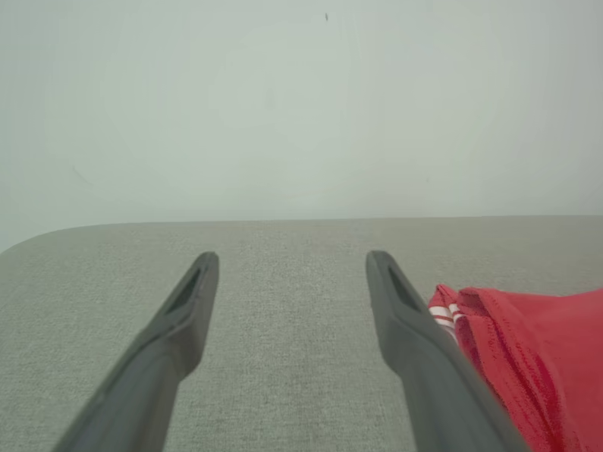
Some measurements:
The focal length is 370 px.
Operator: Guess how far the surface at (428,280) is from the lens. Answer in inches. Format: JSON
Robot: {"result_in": 13.4}
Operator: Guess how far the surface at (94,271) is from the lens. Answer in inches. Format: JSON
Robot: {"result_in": 14.2}
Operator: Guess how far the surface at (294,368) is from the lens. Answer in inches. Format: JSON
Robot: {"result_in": 9.7}
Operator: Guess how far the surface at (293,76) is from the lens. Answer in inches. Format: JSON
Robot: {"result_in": 22.9}
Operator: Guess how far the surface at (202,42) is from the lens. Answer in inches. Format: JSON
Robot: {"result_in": 21.8}
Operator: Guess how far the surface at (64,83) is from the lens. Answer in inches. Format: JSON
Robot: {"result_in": 22.0}
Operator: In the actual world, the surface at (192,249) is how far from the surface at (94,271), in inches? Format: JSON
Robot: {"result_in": 3.9}
